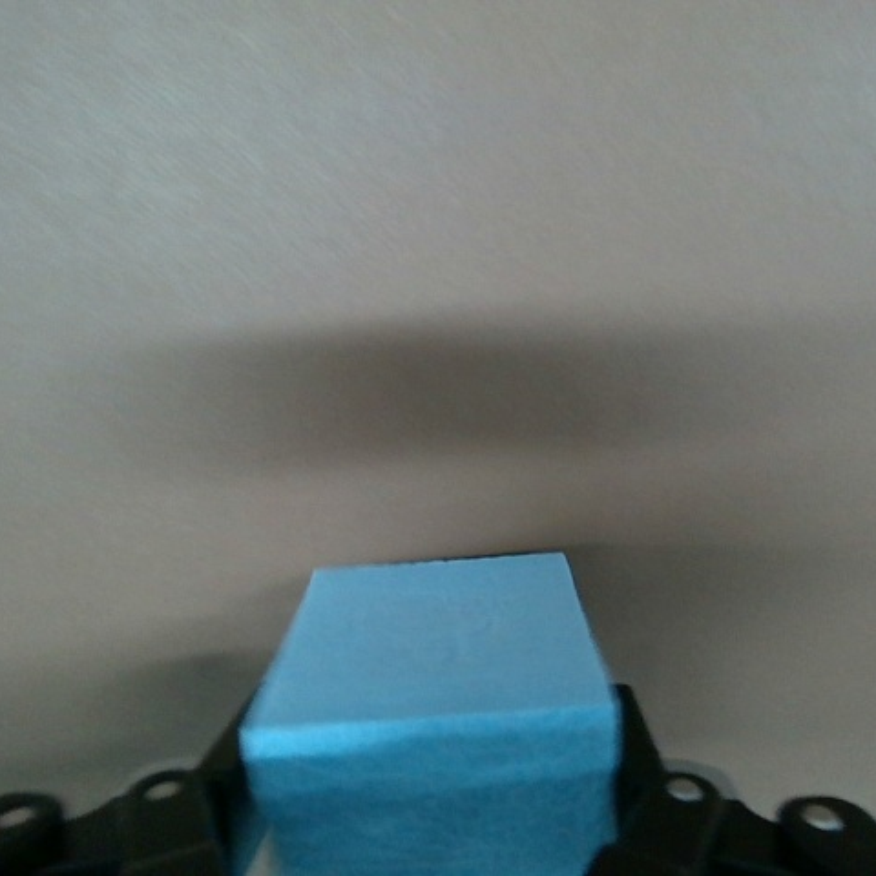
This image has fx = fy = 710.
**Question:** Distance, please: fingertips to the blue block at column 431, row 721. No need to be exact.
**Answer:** 5 cm.

